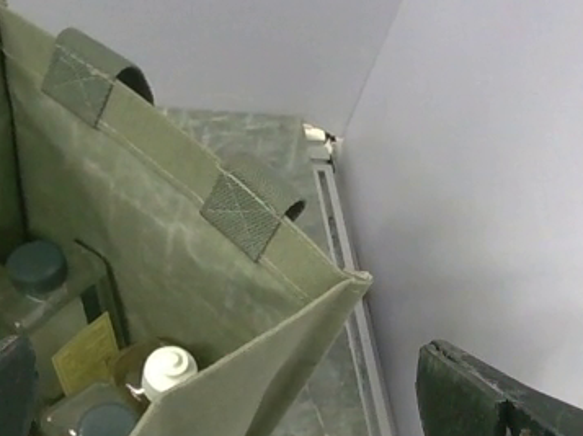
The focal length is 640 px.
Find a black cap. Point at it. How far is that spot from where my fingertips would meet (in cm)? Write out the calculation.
Where the fingertips would meet: pixel (237, 345), depth ≈ 14.9 cm
Black cap: pixel (36, 268), depth ≈ 38.8 cm
Forward = object depth − fingertip depth = 38.8 − 14.9 = 23.9 cm
Right of the fingertips ≈ -12.6 cm
Down from the fingertips ≈ -1.9 cm
Total distance = √(forward² + right² + down²) = √(23.9² + (-12.6)² + (-1.9)²) = 27.1 cm
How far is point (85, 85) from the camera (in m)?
0.326
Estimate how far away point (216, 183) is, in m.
0.307
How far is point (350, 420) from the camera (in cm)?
57.0
